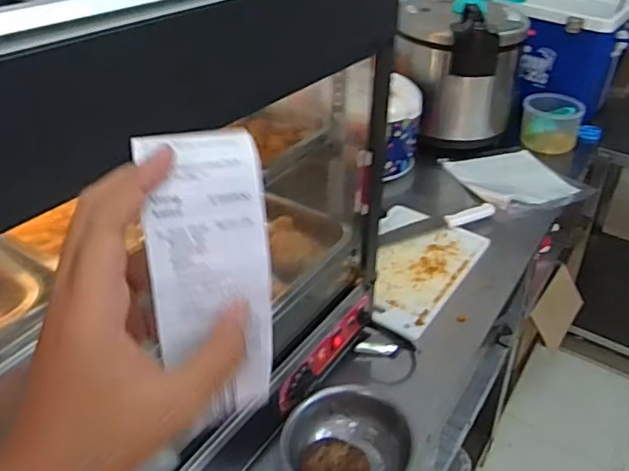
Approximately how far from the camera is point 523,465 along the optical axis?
1570 mm

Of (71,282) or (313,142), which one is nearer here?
(71,282)

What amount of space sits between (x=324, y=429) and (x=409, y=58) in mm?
926

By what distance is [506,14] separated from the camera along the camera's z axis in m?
1.384

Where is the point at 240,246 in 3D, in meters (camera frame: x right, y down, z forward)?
(-0.035, 0.004, 0.295)

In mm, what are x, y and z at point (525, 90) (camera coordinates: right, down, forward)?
(609, -421, 1543)

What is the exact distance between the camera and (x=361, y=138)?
2.629 feet

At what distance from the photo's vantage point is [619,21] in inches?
57.13

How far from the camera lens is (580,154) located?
148.9cm

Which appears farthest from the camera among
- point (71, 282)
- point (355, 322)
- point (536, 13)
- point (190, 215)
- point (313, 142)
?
point (536, 13)

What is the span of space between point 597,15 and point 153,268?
5.102ft

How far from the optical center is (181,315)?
0.286 m

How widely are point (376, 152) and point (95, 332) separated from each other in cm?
59.7

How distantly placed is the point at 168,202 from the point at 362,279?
667 millimetres

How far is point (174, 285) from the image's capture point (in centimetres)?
28.5

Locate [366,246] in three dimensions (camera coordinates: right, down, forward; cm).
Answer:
(8.6, 1.4, 89.7)

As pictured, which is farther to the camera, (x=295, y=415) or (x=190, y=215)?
(x=295, y=415)

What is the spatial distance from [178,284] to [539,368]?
1.536 meters

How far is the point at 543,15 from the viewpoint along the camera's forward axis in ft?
4.626

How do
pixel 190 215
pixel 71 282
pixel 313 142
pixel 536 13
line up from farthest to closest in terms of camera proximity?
pixel 536 13 → pixel 313 142 → pixel 190 215 → pixel 71 282

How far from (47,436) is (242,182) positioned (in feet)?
0.451

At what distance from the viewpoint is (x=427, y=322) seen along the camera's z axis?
100.7cm

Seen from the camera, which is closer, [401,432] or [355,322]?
[401,432]
